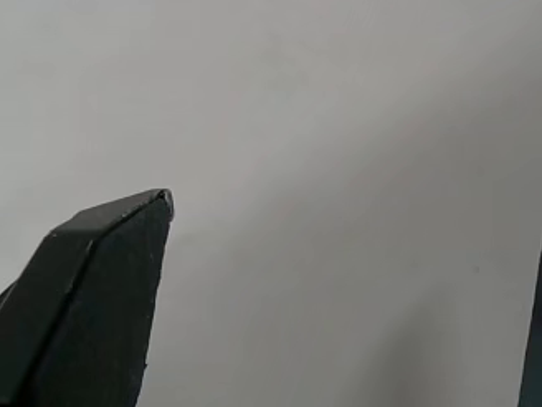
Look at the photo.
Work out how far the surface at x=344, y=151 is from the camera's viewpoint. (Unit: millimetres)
161 mm

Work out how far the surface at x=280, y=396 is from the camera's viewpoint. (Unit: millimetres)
133 mm

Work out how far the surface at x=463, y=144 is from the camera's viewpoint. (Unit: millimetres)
168 mm

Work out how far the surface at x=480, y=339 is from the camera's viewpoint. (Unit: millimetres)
147 mm

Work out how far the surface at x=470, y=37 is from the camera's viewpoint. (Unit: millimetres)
185 mm

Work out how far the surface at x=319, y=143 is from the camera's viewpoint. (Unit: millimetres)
161 mm

